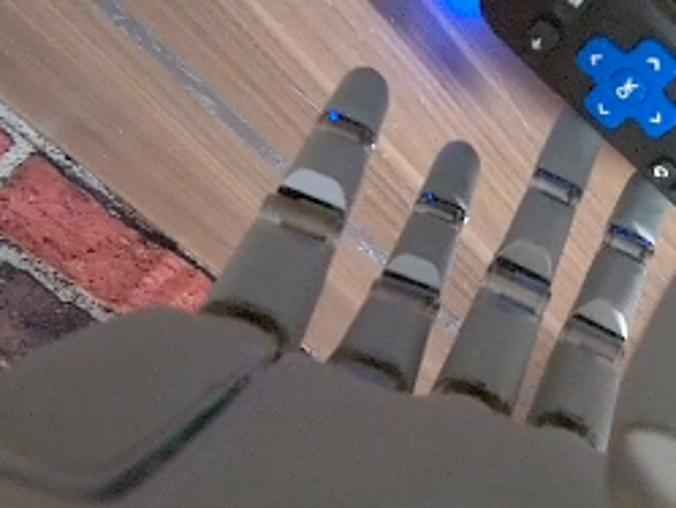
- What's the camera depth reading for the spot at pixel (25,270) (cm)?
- From the lens, the spot at pixel (25,270) is about 54.9 centimetres away.
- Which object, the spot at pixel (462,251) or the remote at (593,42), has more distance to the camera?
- Of the spot at pixel (462,251) and the remote at (593,42), the camera is farther from the spot at pixel (462,251).
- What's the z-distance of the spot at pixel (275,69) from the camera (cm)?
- In this image, the depth of the spot at pixel (275,69) is roughly 27.0 centimetres.
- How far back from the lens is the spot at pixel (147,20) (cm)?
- In camera coordinates, the spot at pixel (147,20) has a depth of 30.5 centimetres.
